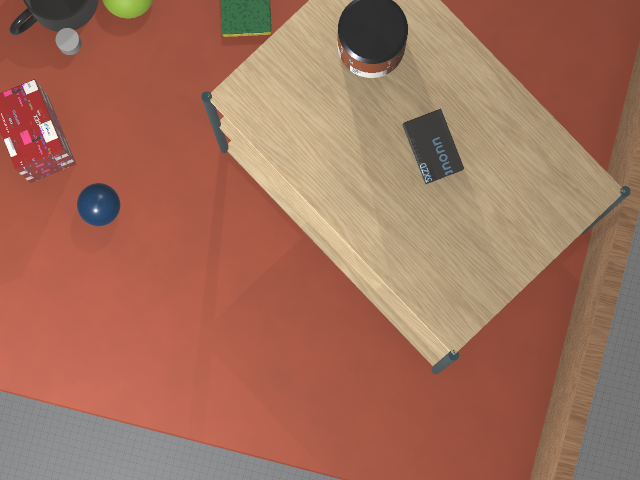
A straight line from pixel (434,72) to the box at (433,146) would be 0.09 meters long.
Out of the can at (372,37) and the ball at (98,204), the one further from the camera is the ball.
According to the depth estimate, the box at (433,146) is 2.76 meters from the camera.
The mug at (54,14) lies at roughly 3.28 meters from the camera.
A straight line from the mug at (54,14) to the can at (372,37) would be 0.71 meters long.
